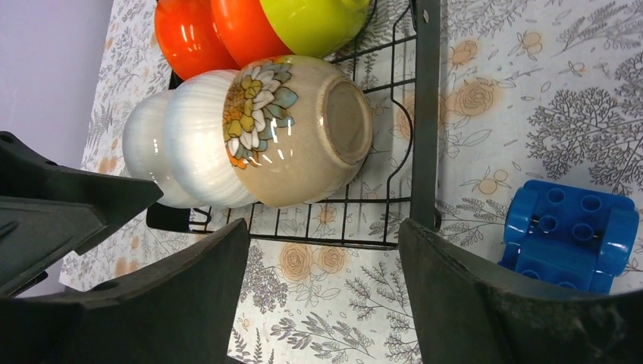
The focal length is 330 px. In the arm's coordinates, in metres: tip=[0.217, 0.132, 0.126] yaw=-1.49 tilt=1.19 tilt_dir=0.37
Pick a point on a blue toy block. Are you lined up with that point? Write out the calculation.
Blue toy block: pixel (570, 224)
Going straight down, the gripper lands at: (420, 238)
Offset right in the picture ≈ 0.093 m
Offset up in the picture ≈ 0.003 m
Picture right, in the arm's axes = (cos(yaw), sin(yaw)) = (cos(-1.49), sin(-1.49)) = (0.081, -0.997)
Picture up, in the arm's axes = (-sin(yaw), cos(yaw)) = (0.997, 0.081)
Move = offset right × picture right + offset up × picture up = 0.093 × (0.081, -0.997) + 0.003 × (0.997, 0.081) = (0.011, -0.092) m
Goal = tip + move = (0.217, 0.132) + (0.011, -0.092) = (0.228, 0.040) m
Length of the move = √(0.011² + (-0.092)²) = 0.093 m
Lined up (within 0.02 m)? 0.093 ≥ 0.02, so no
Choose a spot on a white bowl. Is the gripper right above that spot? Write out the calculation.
White bowl: pixel (192, 119)
Going straight down, the gripper lands at: (420, 238)
Offset right in the picture ≈ -0.117 m
Offset up in the picture ≈ 0.084 m
Picture right, in the arm's axes = (cos(yaw), sin(yaw)) = (cos(-1.49), sin(-1.49)) = (0.081, -0.997)
Picture up, in the arm's axes = (-sin(yaw), cos(yaw)) = (0.997, 0.081)
Move = offset right × picture right + offset up × picture up = -0.117 × (0.081, -0.997) + 0.084 × (0.997, 0.081) = (0.074, 0.123) m
Goal = tip + move = (0.217, 0.132) + (0.074, 0.123) = (0.291, 0.255) m
Length of the move = √(0.074² + 0.123²) = 0.144 m
Lined up (within 0.02 m)? 0.144 ≥ 0.02, so no
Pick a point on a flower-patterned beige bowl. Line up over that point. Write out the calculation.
Flower-patterned beige bowl: pixel (298, 124)
Going straight down, the gripper lands at: (420, 238)
Offset right in the picture ≈ -0.031 m
Offset up in the picture ≈ 0.063 m
Picture right, in the arm's axes = (cos(yaw), sin(yaw)) = (cos(-1.49), sin(-1.49)) = (0.081, -0.997)
Picture up, in the arm's axes = (-sin(yaw), cos(yaw)) = (0.997, 0.081)
Move = offset right × picture right + offset up × picture up = -0.031 × (0.081, -0.997) + 0.063 × (0.997, 0.081) = (0.060, 0.036) m
Goal = tip + move = (0.217, 0.132) + (0.060, 0.036) = (0.277, 0.168) m
Length of the move = √(0.060² + 0.036²) = 0.070 m
Lined up already (within 0.02 m)? 0.070 ≥ 0.02, so no
